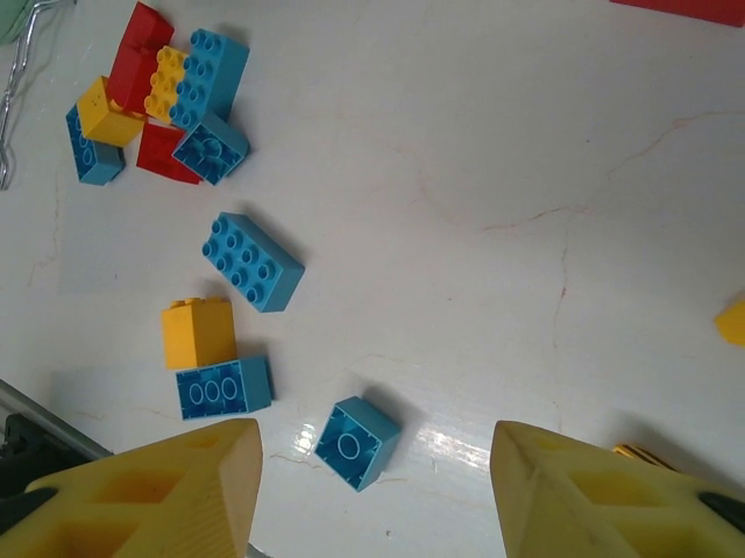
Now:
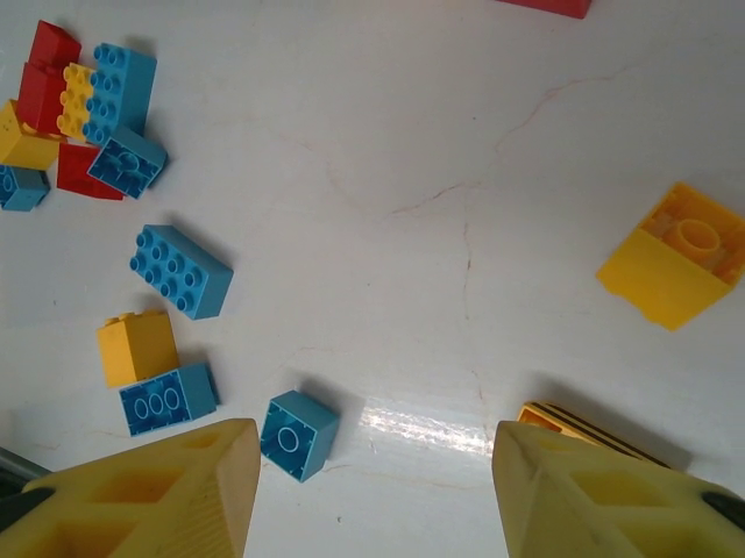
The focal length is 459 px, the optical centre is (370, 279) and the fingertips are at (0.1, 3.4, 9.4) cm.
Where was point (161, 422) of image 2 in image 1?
[214, 410]
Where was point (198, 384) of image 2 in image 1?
[256, 377]
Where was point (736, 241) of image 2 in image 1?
out of view
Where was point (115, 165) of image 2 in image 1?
[198, 150]
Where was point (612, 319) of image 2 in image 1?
[723, 368]
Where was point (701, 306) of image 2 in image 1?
out of view
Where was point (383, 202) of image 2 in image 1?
[475, 217]
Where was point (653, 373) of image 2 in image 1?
out of view
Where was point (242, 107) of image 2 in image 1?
[334, 104]
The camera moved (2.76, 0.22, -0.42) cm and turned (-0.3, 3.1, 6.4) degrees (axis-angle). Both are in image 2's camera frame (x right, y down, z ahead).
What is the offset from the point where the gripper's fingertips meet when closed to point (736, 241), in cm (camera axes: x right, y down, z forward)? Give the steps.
Same point in image 1: out of view, so can't triangulate
Depth ≈ 14.6 cm
Right of the camera ≈ 11.8 cm
Down from the camera ≈ -1.2 cm
Offset = (right, down, depth) - fingertips = (11.8, -1.2, 14.6) - (0.1, 3.4, 9.4) = (11.7, -4.6, 5.2) cm
Would the fingertips close on that exact spot? no
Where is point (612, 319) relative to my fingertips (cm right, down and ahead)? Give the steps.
Same point in image 1: (723, 368)
Lens distortion: small
With the camera's turn undone = (723, 368) rotated by (0.3, -3.1, -6.4) degrees = (692, 325)
Disparity in x = 692 - 612 = 80 px
Pixels from centre = 692 - 370 = 322 px
Depth = (focal length * move right - pixels from centre * move ahead) / disparity = (459 * 2.76 - 322 * (-0.42)) / 80 = (1266.84 - (-135.24)) / 80 = 1402.08 / 80 = 17.5 cm
Right of the camera = (x - centre x) * depth / focal length = (612 - 370) * 17.5 / 459 = 9.2 cm
Down from the camera = (y - centre y) * depth / focal length = (319 - 279) * 17.5 / 459 = 1.5 cm
Offset = (right, down, depth) - fingertips = (9.2, 1.5, 17.5) - (0.1, 3.4, 9.4) = (9.1, -1.9, 8.1) cm
Would the fingertips close on that exact spot? no
